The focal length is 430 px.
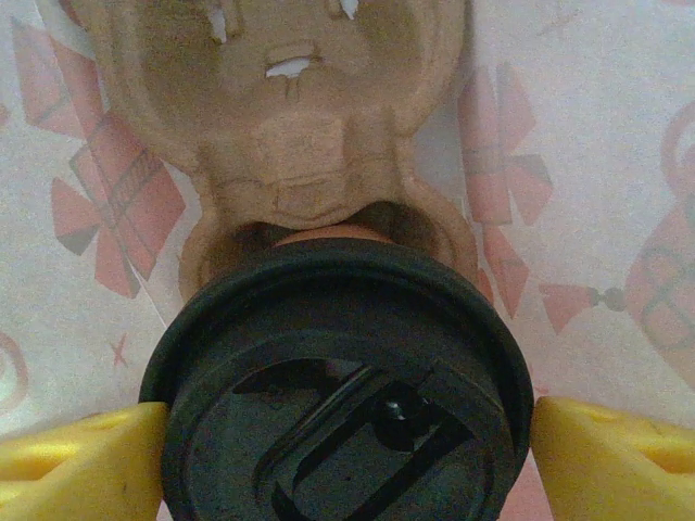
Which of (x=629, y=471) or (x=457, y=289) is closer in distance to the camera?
(x=629, y=471)

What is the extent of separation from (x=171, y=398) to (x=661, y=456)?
0.094 meters

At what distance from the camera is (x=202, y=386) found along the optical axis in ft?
0.244

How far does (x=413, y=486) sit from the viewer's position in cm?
8.3

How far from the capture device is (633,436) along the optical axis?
0.071 meters

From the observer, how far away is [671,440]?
71mm

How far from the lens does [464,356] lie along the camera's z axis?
0.079 metres

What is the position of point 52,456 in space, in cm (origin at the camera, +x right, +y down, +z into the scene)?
(-5.0, 3.3, 7.1)

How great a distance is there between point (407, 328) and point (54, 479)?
59 millimetres

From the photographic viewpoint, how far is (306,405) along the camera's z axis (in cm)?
7.6

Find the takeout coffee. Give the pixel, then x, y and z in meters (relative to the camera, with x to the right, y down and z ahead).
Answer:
[341,379], at (-0.001, 0.021, 0.074)

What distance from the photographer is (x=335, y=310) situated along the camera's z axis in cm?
7.7

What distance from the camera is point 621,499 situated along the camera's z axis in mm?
65

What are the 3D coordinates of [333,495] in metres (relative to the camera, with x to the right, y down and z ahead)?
(-0.003, 0.046, 0.083)

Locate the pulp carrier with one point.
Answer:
(292, 130)

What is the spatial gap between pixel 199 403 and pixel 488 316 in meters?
0.058
